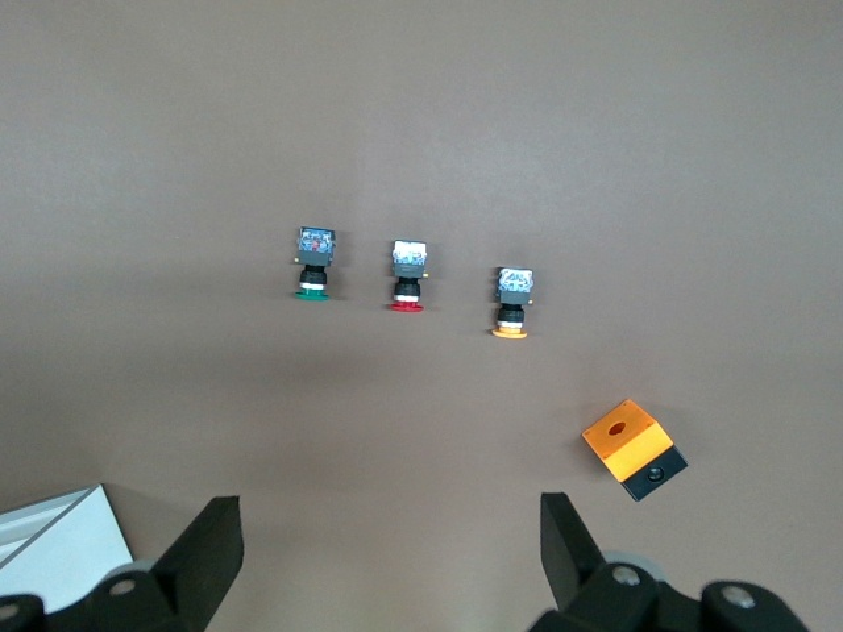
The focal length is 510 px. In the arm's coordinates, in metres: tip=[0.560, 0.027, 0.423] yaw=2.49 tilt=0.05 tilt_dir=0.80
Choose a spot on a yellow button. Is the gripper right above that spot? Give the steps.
Yellow button: pixel (513, 302)
Going straight down, the gripper lands at: (413, 310)
Gap right in the image ≈ 0.110 m
Gap up in the image ≈ 0.008 m
Image right, in the arm's axes = (cos(yaw), sin(yaw)) = (cos(2.49), sin(2.49)) = (-0.795, 0.606)
Image up, in the arm's axes = (-sin(yaw), cos(yaw)) = (-0.606, -0.795)
Move = gap right × image right + gap up × image up = 0.110 × (-0.795, 0.606) + 0.008 × (-0.606, -0.795) = (-0.092, 0.060) m
Target = tip + move = (0.560, 0.027) + (-0.092, 0.060) = (0.468, 0.087) m
Distance to move = √((-0.092)² + 0.060²) = 0.110 m
Lined up (within 0.02 m)? 0.110 ≥ 0.02, so no
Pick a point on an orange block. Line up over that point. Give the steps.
Orange block: pixel (632, 448)
Going straight down, the gripper lands at: (413, 310)
Gap right in the image ≈ 0.233 m
Gap up in the image ≈ -0.143 m
Image right, in the arm's axes = (cos(yaw), sin(yaw)) = (cos(2.49), sin(2.49)) = (-0.795, 0.606)
Image up, in the arm's axes = (-sin(yaw), cos(yaw)) = (-0.606, -0.795)
Move = gap right × image right + gap up × image up = 0.233 × (-0.795, 0.606) + (-0.143) × (-0.606, -0.795) = (-0.099, 0.255) m
Target = tip + move = (0.560, 0.027) + (-0.099, 0.255) = (0.461, 0.282) m
Distance to move = √((-0.099)² + 0.255²) = 0.274 m
Lined up before moving (within 0.02 m)? 0.274 ≥ 0.02, so no
